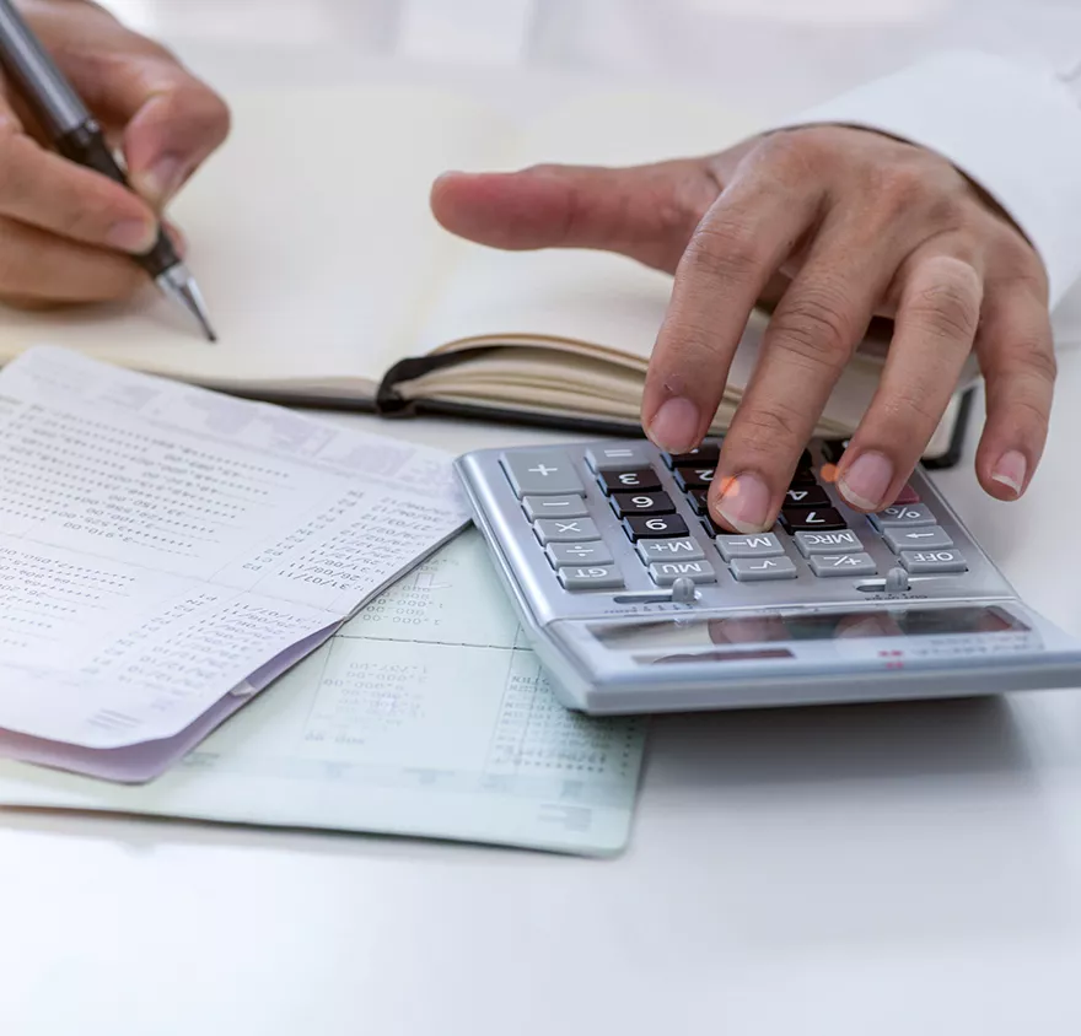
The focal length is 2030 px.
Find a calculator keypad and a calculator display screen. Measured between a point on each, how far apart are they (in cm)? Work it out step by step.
Calculator keypad: pixel (684, 541), depth ≈ 39.9 cm
Calculator display screen: pixel (807, 629), depth ≈ 36.9 cm
Gap across the image ≈ 2.5 cm
Depth gap = 39.9 - 36.9 = 3.0 cm
Total distance = sqrt(gap across the image^2 + depth gap^2) = sqrt(2.5^2 + 3.0^2) = 3.9 cm
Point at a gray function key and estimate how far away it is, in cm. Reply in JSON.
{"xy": [542, 473], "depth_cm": 42.2}
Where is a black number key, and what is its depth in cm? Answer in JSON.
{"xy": [643, 503], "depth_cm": 41.3}
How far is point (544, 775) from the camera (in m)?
0.354
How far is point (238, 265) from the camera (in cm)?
53.2
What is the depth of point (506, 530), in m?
0.403
